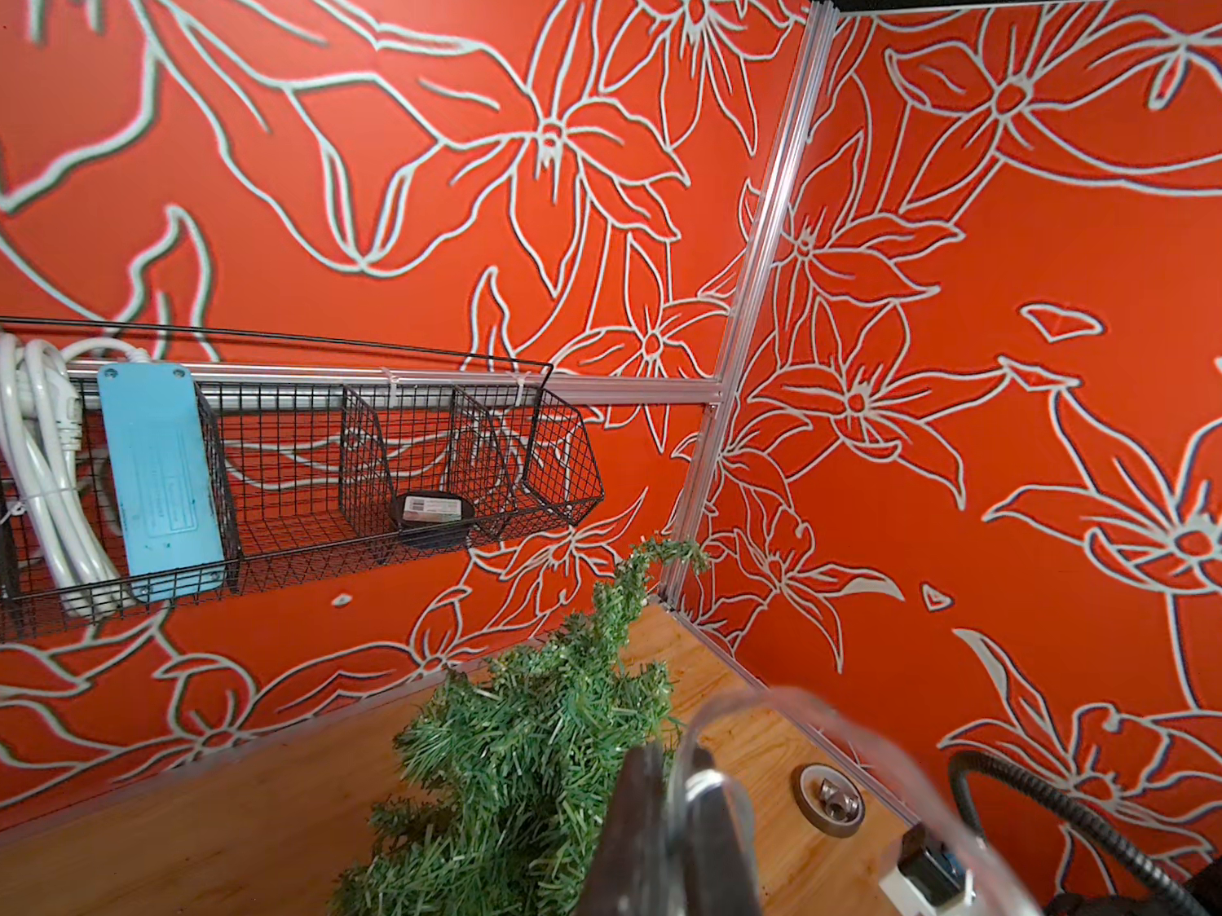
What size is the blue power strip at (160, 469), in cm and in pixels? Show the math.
Physical span ≈ 16.0 cm
Edges: (143, 362), (181, 596)
Span in the image = √((181 - 143)² + (596 - 362)²) = 237 px
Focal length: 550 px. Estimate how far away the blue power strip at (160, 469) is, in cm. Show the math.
Depth = focal length · physical span / span in the image = 550 · 16.0 / 237 = 37.1 cm
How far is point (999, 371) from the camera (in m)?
0.690
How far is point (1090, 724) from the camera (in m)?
0.658
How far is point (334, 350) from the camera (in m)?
0.530
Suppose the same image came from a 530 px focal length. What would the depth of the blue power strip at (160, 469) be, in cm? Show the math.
Depth = focal length · physical span / span in the image = 530 · 16.0 / 237 = 35.8 cm
